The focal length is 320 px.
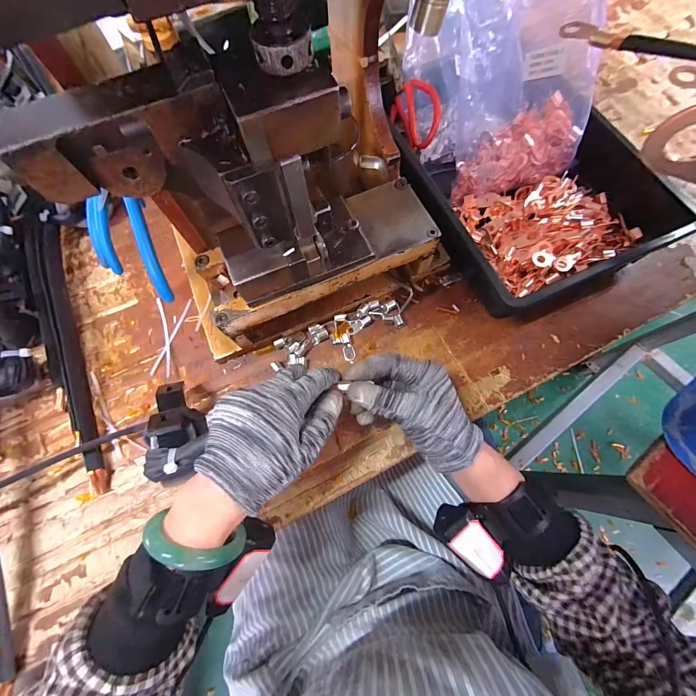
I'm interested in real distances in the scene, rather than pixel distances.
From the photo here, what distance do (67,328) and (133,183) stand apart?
0.850 feet

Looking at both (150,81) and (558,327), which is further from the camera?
(558,327)

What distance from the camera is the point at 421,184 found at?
1.226 feet

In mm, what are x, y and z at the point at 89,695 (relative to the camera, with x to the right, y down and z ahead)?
(-149, 200, 183)

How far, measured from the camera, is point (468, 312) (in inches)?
15.03

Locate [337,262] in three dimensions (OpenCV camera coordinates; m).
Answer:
(-0.010, -0.081, 0.301)

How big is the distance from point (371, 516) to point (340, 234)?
16.81 inches

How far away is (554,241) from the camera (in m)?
0.383

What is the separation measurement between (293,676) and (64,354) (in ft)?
1.382

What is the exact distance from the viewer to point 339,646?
1.094 ft

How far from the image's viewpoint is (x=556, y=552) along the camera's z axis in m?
0.253

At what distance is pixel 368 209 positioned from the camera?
1.085ft

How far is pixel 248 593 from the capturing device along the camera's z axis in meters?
0.379

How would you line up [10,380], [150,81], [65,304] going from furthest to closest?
[65,304] → [10,380] → [150,81]

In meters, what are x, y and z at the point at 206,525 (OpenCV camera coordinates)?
(-0.093, 0.117, 0.209)

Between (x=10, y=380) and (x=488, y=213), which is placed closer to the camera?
(x=10, y=380)

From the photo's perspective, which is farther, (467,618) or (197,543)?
(467,618)

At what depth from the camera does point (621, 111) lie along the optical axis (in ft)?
1.562

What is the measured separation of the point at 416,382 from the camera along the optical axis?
27.4cm

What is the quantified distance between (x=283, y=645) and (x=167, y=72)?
519mm

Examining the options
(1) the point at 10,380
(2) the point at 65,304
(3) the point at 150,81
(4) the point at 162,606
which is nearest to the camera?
(3) the point at 150,81

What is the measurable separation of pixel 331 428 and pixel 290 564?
0.808 ft

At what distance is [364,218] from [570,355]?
0.911ft
